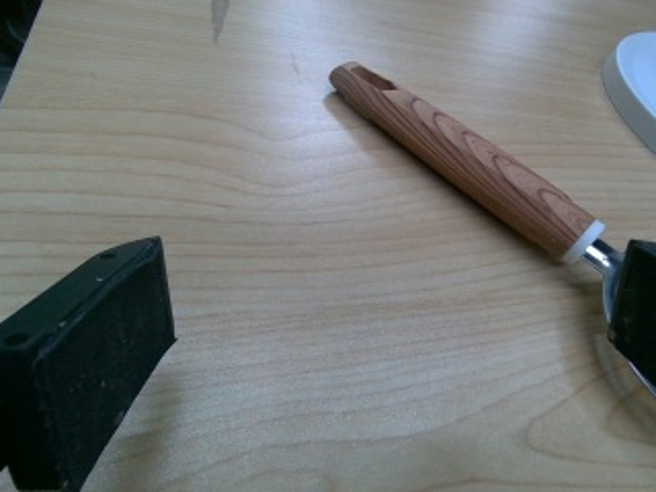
further back: the wooden handle at pixel (464, 158) or point (374, 44) = point (374, 44)
the wooden handle at pixel (464, 158) to point (624, 382) straight line = 89 mm
viewer distance to point (335, 273) = 136 mm
point (449, 462) camera depth = 108 mm
point (269, 39) camera distance = 212 mm
line length point (206, 134) to point (208, 56) = 53 mm
point (335, 273) to point (269, 39) straight line = 135 mm
